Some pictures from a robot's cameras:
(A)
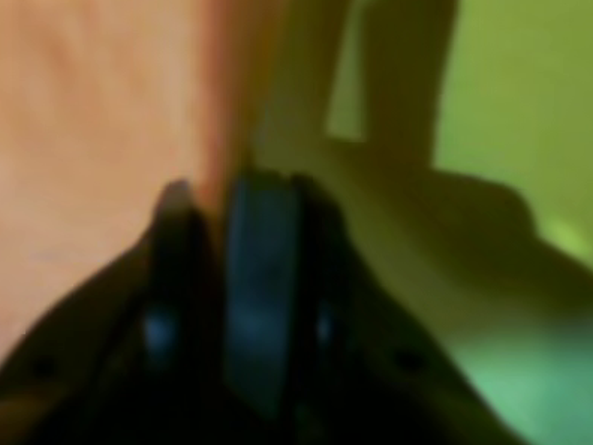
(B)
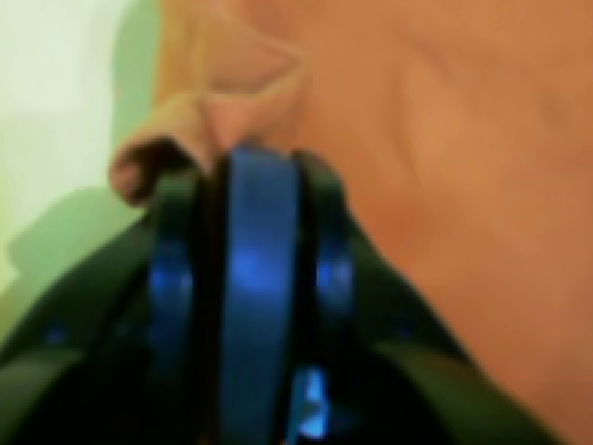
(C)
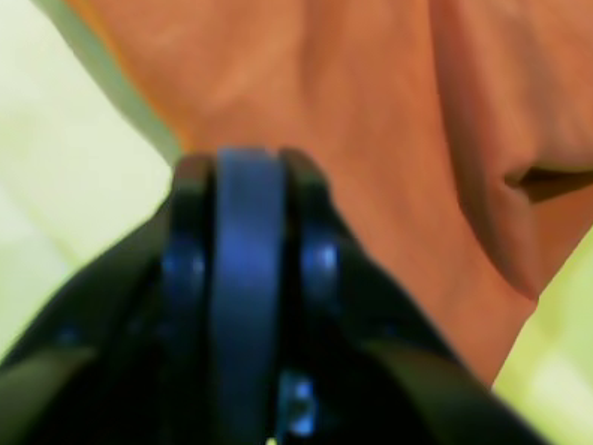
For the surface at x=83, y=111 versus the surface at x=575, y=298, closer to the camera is the surface at x=83, y=111.
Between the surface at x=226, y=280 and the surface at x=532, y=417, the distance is 156 millimetres.
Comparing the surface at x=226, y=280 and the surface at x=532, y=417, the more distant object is the surface at x=532, y=417.
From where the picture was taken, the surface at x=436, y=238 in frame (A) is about 149 millimetres away.
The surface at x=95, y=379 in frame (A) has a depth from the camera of 81 millimetres.
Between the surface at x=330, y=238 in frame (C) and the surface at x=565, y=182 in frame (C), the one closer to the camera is the surface at x=330, y=238 in frame (C).
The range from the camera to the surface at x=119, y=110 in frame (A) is 153 millimetres.
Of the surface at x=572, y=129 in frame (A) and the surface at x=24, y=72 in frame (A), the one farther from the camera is the surface at x=24, y=72 in frame (A).
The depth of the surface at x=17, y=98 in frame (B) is 159 millimetres.
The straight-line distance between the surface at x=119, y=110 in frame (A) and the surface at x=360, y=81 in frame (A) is 45 millimetres.
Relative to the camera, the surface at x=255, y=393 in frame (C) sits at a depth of 98 millimetres.
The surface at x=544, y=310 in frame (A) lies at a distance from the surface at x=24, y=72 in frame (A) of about 107 millimetres.
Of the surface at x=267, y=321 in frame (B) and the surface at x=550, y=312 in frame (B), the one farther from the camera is the surface at x=550, y=312 in frame (B).
